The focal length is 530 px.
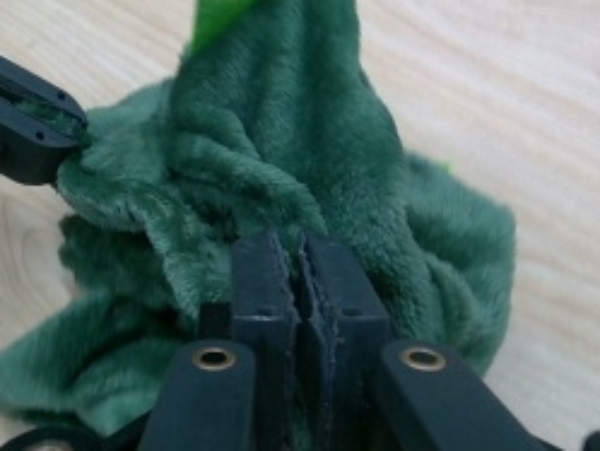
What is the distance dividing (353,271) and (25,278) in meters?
0.17

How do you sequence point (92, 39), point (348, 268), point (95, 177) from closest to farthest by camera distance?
point (348, 268) < point (95, 177) < point (92, 39)

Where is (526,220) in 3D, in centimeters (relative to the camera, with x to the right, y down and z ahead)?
(8.3, -0.2, 20.5)

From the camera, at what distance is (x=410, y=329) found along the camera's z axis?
10.4 centimetres

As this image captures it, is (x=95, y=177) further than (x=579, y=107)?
No

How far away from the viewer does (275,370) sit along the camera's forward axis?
3.01 inches

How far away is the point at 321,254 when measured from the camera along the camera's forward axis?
94mm

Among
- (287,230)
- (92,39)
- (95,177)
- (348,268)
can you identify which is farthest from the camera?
(92,39)

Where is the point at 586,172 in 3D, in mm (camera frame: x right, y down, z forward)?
(110, -20, 217)

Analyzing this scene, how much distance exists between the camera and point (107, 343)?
15.4 centimetres

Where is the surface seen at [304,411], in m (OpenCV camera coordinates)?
(0.001, 0.030, 0.084)

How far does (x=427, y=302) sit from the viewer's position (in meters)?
0.11

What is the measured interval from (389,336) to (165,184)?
8.2 cm

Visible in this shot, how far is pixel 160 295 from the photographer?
5.99 inches

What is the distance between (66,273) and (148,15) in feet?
0.63

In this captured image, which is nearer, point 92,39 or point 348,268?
point 348,268

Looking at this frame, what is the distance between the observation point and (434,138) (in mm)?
235

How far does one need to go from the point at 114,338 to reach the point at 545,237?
0.507ft

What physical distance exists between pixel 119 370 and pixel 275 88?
9.1 cm

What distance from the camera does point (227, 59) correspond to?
149 millimetres

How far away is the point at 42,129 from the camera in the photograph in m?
0.15

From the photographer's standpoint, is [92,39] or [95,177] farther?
[92,39]

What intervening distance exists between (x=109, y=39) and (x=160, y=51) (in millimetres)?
40
